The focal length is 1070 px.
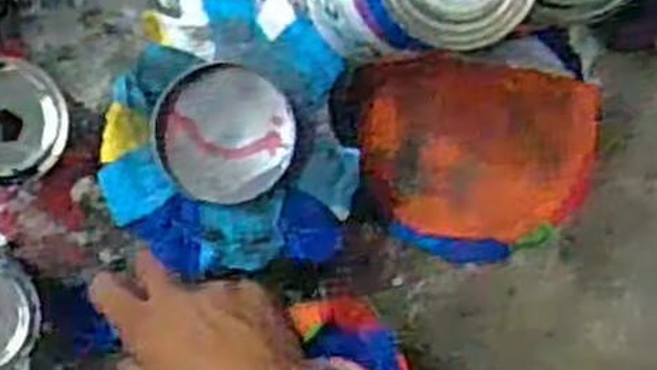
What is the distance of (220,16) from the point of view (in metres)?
0.598

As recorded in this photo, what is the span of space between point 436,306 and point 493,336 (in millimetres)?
49

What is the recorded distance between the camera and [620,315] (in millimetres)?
803

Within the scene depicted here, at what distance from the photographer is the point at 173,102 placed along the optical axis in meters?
0.580

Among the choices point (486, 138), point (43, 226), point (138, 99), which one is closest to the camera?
point (138, 99)

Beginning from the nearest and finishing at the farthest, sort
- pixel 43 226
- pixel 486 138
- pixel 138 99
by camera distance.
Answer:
pixel 138 99
pixel 43 226
pixel 486 138

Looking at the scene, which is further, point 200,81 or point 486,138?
point 486,138

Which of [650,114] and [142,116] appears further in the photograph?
[650,114]

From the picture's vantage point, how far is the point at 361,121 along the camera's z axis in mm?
726

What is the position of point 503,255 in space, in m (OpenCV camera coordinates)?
(0.116, 0.048, 0.752)

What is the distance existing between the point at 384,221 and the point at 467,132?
3.16 inches

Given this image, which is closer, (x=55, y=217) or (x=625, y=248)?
(x=55, y=217)

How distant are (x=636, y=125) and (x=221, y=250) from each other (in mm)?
336

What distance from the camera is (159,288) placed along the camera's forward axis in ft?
1.964

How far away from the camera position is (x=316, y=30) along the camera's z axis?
61.9cm

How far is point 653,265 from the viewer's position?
80.0 centimetres

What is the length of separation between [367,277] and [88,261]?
0.627 feet

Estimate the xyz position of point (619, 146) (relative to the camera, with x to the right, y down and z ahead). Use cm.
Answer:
(19.6, -2.6, 77.9)

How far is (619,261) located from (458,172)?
0.146 metres

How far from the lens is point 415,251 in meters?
0.748

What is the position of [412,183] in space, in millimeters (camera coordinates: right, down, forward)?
(54, -1, 734)

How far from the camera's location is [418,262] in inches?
29.46

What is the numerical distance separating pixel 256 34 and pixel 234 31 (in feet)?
0.045
